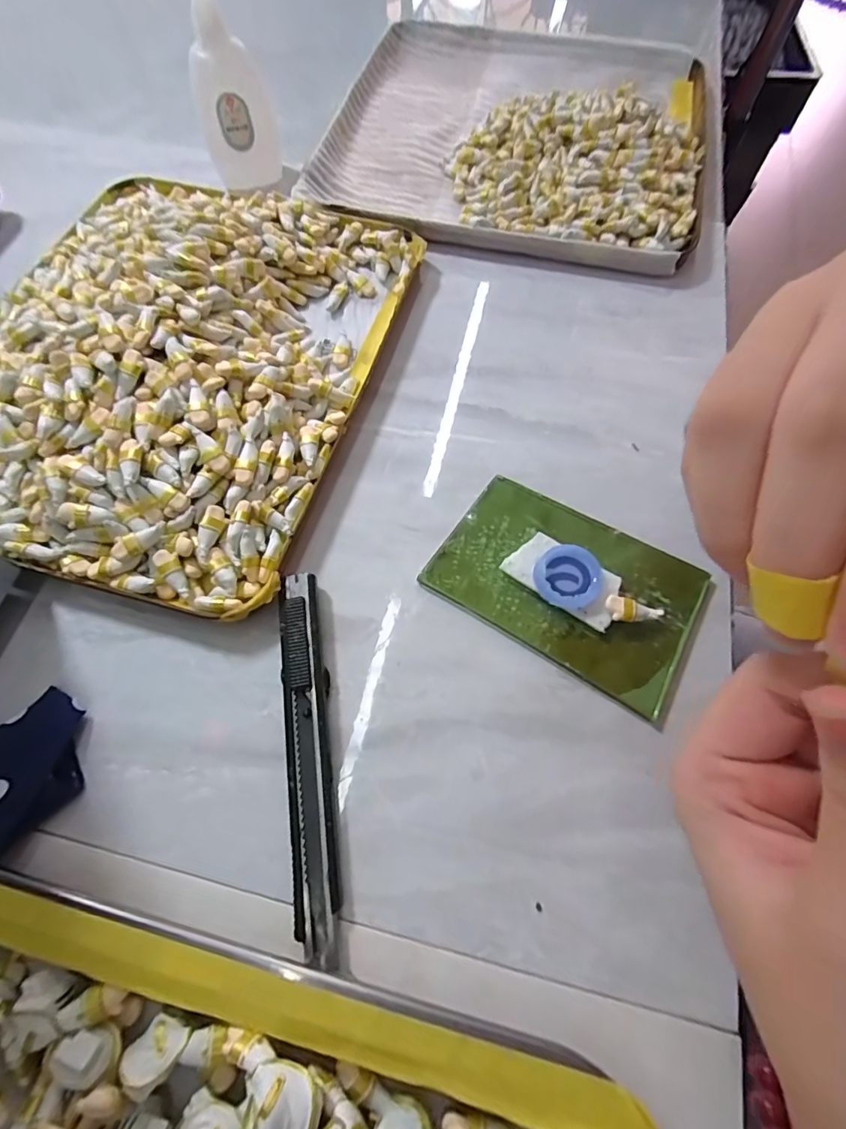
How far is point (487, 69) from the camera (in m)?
0.316
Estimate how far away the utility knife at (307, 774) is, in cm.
17.7
